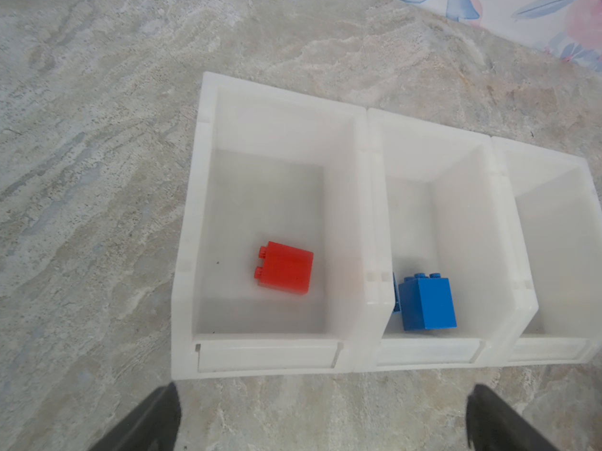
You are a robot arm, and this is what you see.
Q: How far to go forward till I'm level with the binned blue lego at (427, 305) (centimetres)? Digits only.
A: 14.4
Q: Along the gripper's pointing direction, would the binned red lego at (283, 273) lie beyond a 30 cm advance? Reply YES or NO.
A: NO
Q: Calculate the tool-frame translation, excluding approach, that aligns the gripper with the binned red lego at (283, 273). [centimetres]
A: 2.8 left, 6.2 down
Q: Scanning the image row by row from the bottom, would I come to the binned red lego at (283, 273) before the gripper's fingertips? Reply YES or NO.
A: NO
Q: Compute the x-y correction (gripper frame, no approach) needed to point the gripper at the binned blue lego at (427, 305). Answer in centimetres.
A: 8.7 right, 9.1 down
